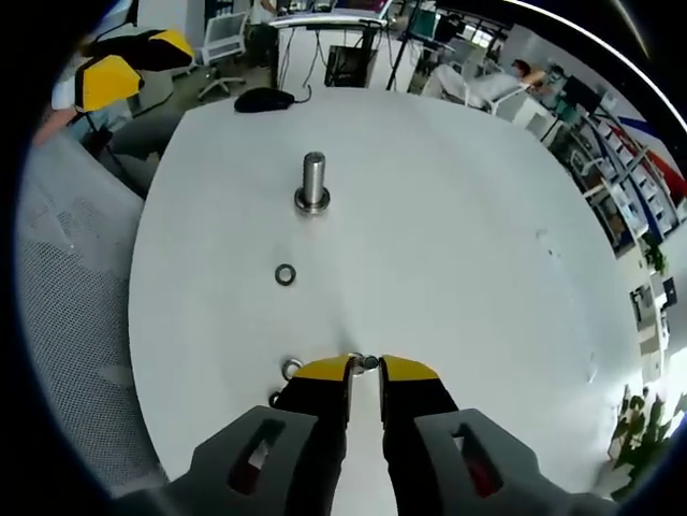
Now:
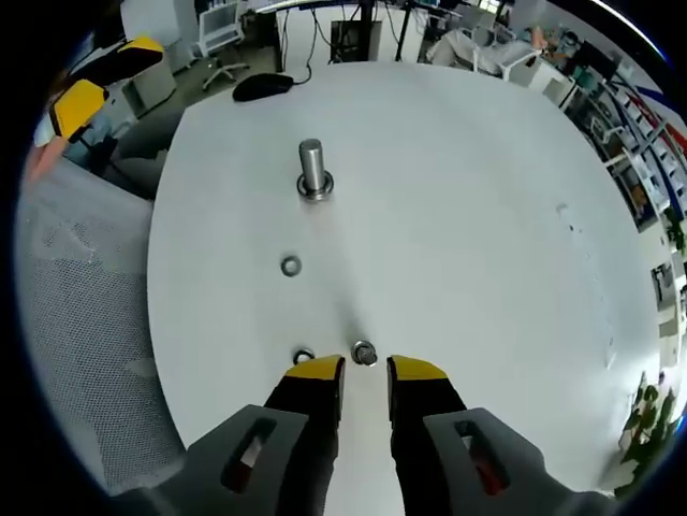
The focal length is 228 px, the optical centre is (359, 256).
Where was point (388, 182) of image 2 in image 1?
[380, 202]
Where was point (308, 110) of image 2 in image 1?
[307, 128]
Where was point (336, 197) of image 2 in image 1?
[331, 213]
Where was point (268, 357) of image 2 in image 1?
[256, 366]
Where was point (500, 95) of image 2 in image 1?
[488, 128]
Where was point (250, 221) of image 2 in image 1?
[245, 228]
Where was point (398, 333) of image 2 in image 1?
[389, 346]
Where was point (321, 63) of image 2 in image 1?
[320, 85]
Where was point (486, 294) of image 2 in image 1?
[472, 310]
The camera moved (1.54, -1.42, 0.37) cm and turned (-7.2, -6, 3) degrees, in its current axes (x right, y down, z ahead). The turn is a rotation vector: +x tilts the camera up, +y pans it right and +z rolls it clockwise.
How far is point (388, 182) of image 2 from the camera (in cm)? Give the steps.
Same point in image 1: (380, 202)
Lens distortion: small
With the camera's turn undone = (380, 202) rotated by (7.2, 6, -3) degrees = (402, 168)
Disparity in x = 402 - 388 = 14 px
Pixels from centre = 402 - 359 = 43 px
Depth = (focal length × move right - pixels from centre × move ahead) / disparity = (228 × 1.54 - 43 × 0.37) / 14 = (351.12 - 15.91) / 14 = 335.21 / 14 = 23.9 cm
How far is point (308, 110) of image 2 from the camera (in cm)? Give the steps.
Same point in image 1: (307, 128)
Lens distortion: too large to triangulate
Depth by eye ≈ 28.3 cm
